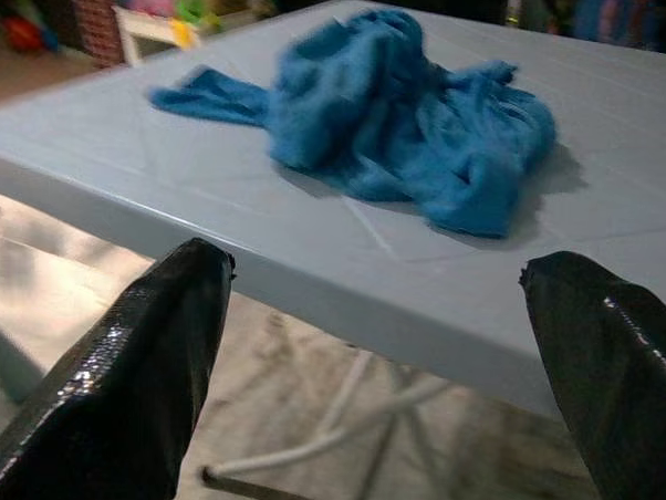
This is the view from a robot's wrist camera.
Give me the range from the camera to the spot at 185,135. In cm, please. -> ~38.3 centimetres
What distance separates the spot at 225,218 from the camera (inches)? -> ~11.4 inches
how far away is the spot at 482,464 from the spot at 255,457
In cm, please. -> ~45.5 centimetres
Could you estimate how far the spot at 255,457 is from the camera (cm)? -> ~88.4 centimetres
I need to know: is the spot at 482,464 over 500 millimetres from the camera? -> yes
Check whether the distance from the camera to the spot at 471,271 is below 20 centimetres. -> no
